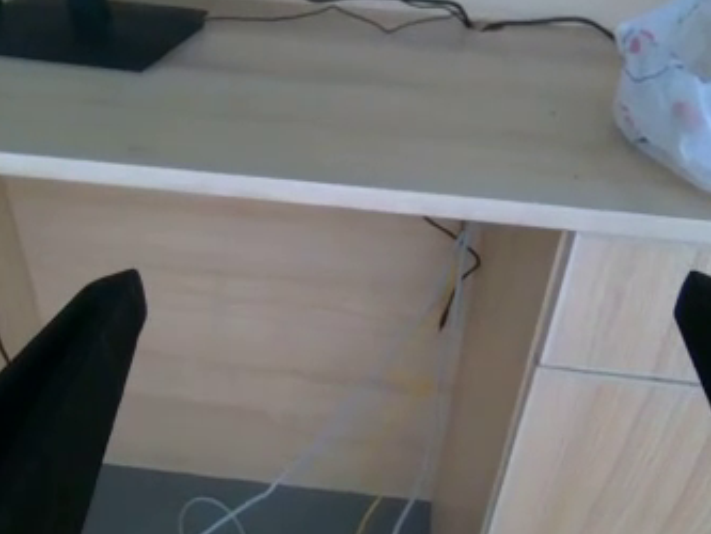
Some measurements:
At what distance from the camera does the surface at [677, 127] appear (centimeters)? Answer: 48.6 cm
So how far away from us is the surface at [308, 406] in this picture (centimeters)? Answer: 129.7 cm
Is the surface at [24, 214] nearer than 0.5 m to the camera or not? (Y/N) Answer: N
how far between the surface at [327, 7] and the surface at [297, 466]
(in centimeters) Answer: 87.1 cm
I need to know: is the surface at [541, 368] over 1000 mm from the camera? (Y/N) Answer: N
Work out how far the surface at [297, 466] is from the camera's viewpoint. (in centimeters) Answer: 138.8 cm
